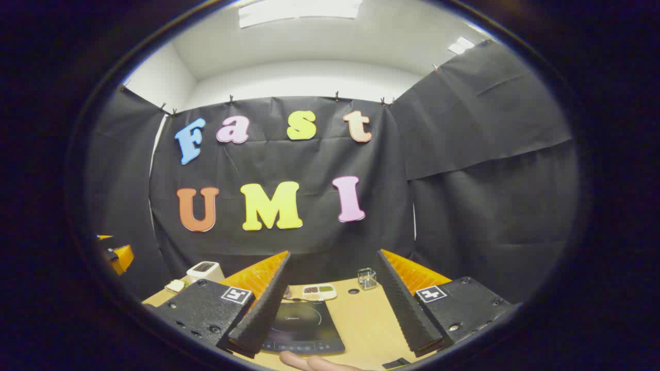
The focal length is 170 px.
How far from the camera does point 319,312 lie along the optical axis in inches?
18.30

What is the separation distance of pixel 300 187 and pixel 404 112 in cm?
104.4

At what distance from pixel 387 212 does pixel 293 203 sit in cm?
60.7

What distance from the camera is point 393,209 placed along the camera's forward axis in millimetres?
1030

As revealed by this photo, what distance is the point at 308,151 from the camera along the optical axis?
1079mm

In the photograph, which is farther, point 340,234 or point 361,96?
point 361,96

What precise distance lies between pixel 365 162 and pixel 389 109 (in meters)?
0.710

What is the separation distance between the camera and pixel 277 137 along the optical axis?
41.24 inches

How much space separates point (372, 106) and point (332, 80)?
0.520 m

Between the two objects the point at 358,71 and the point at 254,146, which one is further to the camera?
the point at 358,71

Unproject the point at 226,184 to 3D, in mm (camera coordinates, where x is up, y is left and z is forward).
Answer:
(37, 660, 889)

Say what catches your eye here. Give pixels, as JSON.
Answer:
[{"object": "black induction cooktop", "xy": [301, 324]}]

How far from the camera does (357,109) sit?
1253 mm

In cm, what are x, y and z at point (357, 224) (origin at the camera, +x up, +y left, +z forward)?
(-25.3, -16.4, 100.2)

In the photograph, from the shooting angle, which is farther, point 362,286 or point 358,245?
point 358,245

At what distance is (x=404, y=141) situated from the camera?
3.707 ft

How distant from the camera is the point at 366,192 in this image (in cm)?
105.1

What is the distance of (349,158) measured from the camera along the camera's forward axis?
3.644 ft
